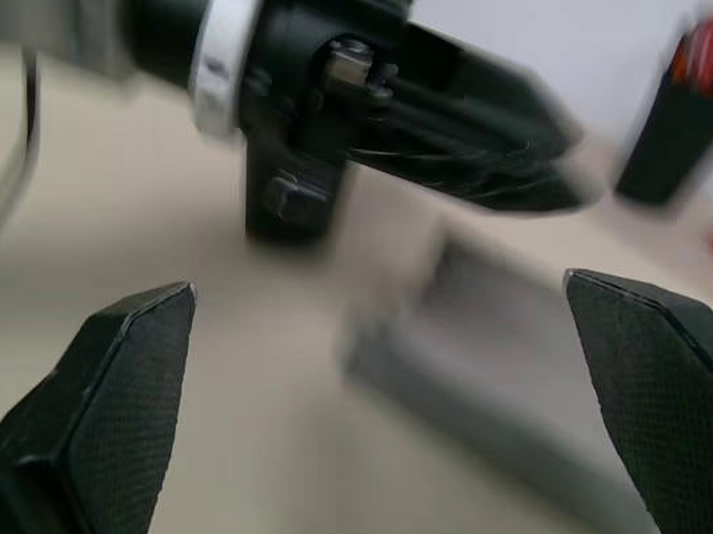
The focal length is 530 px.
does the spot at pixel (637, 172) sit closer to the lens than the spot at pixel (203, 32) does
A) Yes
B) No
=> B)
does the spot at pixel (632, 321) sit closer to the lens than the spot at pixel (224, 53) does
A) Yes
B) No
=> A)
Between the spot at pixel (589, 334) and the spot at pixel (697, 308), what's the distance?
A) 1.5 inches
B) 0.8 inches
C) 0.4 inches
D) 0.2 inches
=> B)
How far back from the lens is the spot at pixel (697, 308)?
A) 0.3 inches
B) 1.4 inches
C) 0.7 inches
D) 3.0 inches
=> D)
